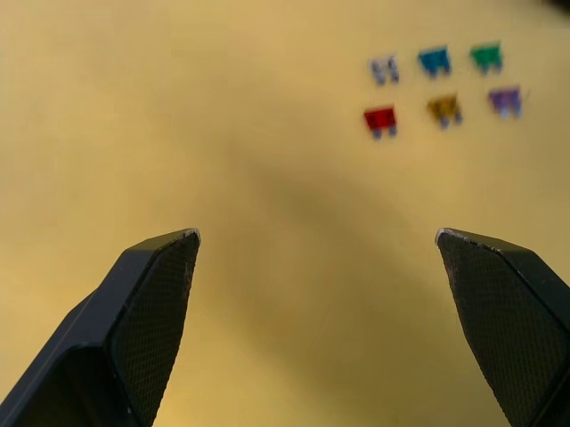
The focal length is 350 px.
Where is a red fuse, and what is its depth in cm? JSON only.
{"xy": [380, 119], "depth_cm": 20.6}
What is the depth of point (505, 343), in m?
0.072
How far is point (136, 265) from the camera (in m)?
0.070
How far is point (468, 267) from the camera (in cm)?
8.8
